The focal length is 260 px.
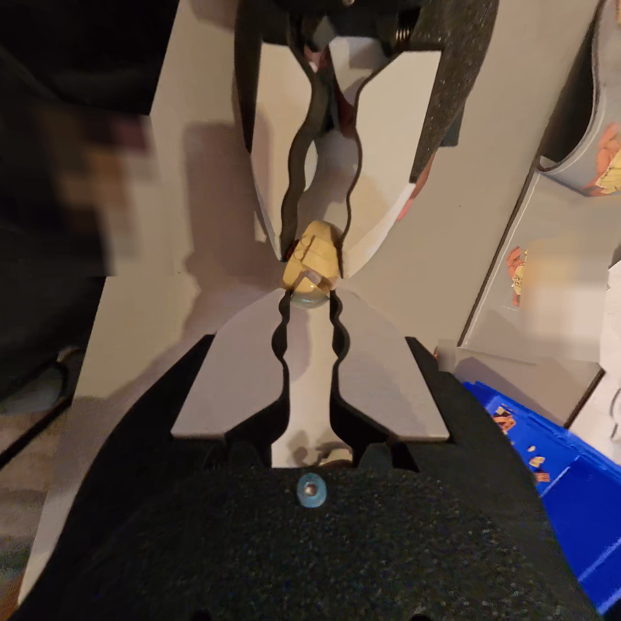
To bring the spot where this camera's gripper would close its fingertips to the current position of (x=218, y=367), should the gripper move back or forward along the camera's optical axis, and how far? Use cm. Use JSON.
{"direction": "back", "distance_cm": 6.3}

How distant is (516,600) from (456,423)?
3.2cm

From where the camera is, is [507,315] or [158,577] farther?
[507,315]

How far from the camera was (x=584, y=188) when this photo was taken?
24.6 cm

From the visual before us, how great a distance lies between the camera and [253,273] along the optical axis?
8.71 inches

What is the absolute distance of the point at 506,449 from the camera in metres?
0.061

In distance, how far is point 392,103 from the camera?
99 mm

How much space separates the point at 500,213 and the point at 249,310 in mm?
275

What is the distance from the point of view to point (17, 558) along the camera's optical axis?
3.682 feet

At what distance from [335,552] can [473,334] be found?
0.976 feet

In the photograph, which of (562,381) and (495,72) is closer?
(495,72)

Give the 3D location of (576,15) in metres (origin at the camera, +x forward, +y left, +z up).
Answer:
(0.220, -0.224, 0.249)

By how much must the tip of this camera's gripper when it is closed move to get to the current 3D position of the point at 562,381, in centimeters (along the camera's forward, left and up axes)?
(19.5, -32.8, -10.1)

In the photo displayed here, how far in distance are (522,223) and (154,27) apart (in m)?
0.337

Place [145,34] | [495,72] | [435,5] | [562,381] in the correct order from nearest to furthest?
[435,5]
[145,34]
[495,72]
[562,381]

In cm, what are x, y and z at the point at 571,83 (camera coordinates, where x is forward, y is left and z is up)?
(23.5, -23.5, 20.5)

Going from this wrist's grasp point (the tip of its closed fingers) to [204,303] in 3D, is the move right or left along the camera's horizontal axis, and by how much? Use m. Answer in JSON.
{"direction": "left", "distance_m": 0.089}

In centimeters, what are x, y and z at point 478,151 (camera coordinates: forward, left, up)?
(23.4, -15.1, 14.3)

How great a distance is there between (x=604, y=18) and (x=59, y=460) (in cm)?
59.8

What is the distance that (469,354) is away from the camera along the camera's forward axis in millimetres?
294

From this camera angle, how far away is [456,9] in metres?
0.084

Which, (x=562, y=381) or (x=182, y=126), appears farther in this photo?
(x=562, y=381)

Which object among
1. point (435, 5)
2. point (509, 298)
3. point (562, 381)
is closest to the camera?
point (435, 5)

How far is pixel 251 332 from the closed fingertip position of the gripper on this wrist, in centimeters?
5.6

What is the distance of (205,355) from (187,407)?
0.020 m

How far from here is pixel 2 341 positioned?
17.6cm

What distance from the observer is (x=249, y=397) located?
0.235 ft
